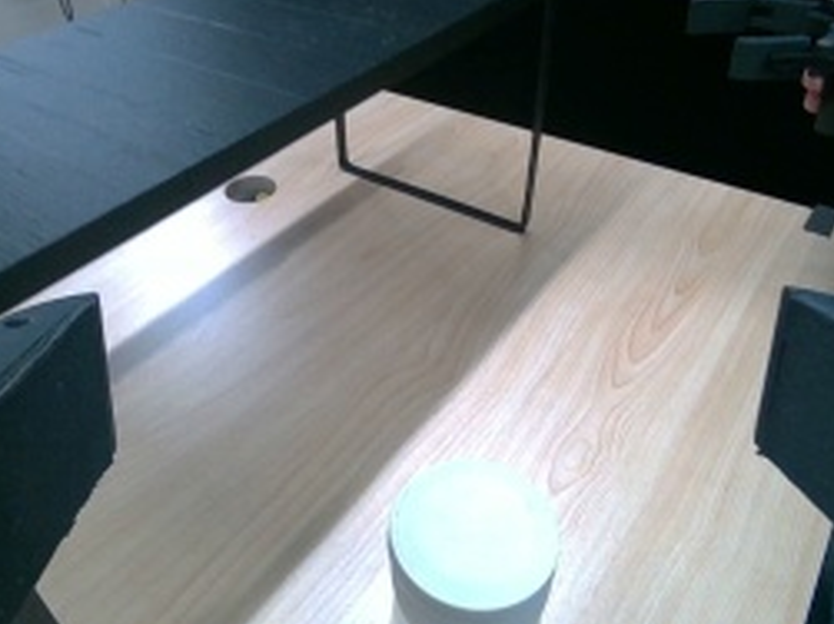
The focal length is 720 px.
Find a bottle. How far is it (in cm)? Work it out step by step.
Location: (473, 526)
Endpoints: (389, 566), (552, 570)
Size in the image = sqrt((552 - 389)^2 + (570 - 566)^2) = 163 px
Real size: about 5.0 cm
Distance = focal length * real size / size in the image = 720 * 5.0 / 163 = 22.1 cm
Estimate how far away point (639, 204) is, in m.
0.611
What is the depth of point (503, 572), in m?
0.220
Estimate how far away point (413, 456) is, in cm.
41.0
